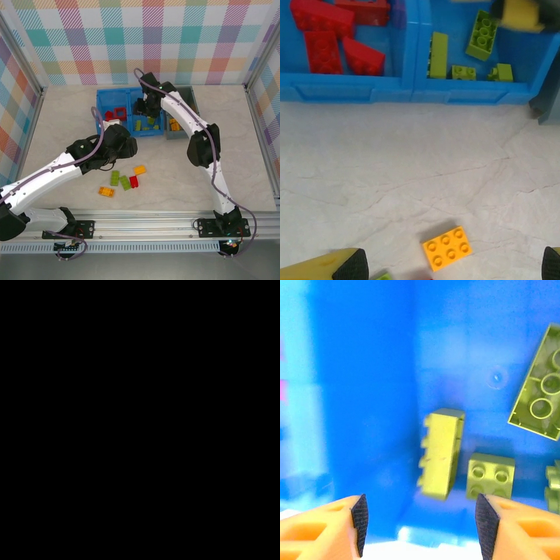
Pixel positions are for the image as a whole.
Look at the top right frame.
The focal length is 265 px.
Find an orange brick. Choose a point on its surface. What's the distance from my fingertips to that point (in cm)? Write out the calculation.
Where the fingertips would meet: at (455, 261), depth ≈ 9.3 cm
Orange brick: at (447, 248), depth ≈ 28.2 cm
Forward = object depth − fingertip depth = 28.2 − 9.3 = 18.9 cm
Right of the fingertips ≈ -0.6 cm
Down from the fingertips ≈ 5.7 cm
Total distance = √(forward² + right² + down²) = √(18.9² + (-0.6)² + 5.7²) = 19.7 cm
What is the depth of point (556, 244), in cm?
34.2
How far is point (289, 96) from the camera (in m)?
0.253
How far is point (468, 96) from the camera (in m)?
0.309
